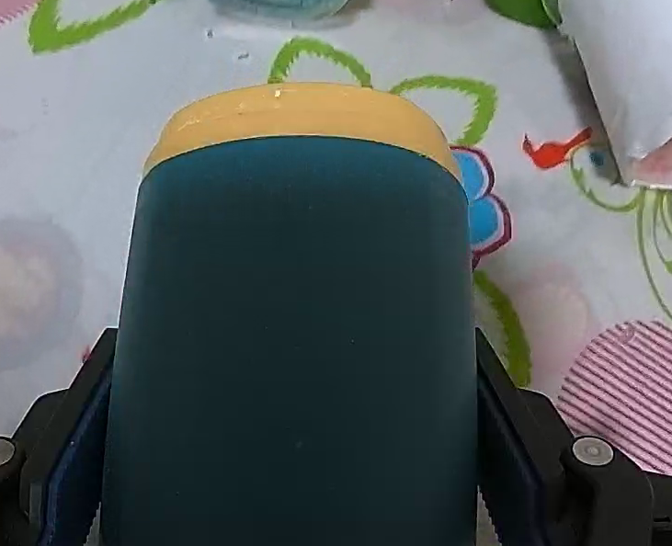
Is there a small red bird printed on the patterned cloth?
Yes, a little red bird is printed near the right side.
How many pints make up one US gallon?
Eight pints
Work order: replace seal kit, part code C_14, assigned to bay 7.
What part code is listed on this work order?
C_14
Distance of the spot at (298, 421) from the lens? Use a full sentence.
The spot at (298, 421) has a depth from the camera of 7.4 cm.
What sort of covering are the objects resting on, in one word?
Tablecloth
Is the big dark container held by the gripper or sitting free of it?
It is held between the gripper's two black fingers.
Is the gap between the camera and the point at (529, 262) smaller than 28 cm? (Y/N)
Y
